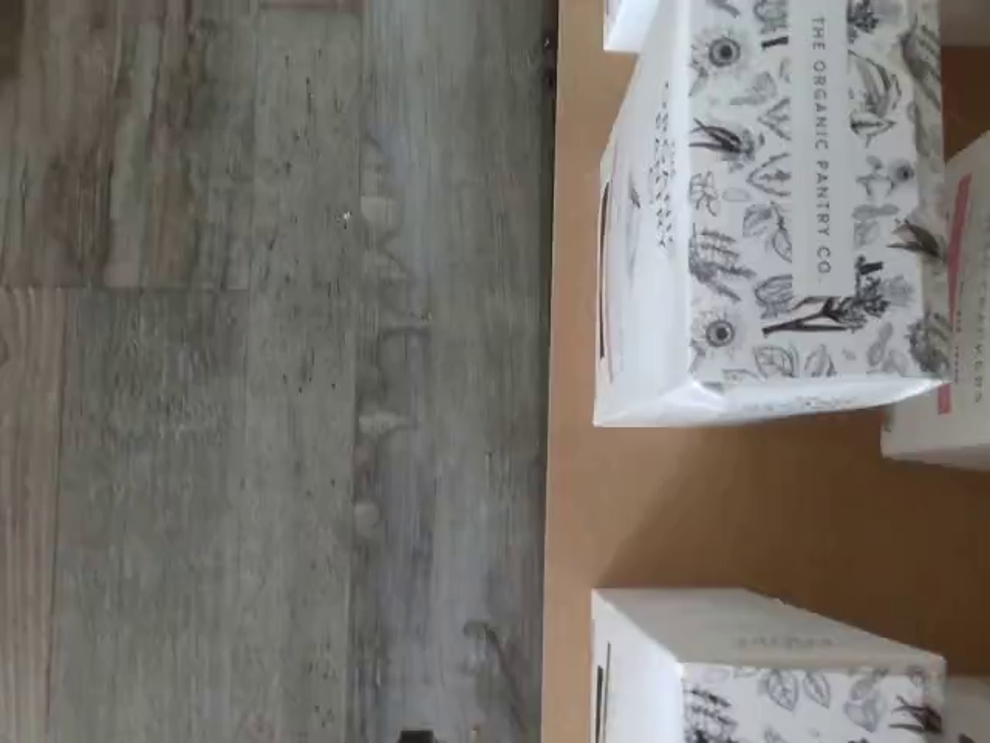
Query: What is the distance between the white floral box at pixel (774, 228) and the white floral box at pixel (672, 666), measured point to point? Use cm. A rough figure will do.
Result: Roughly 11 cm
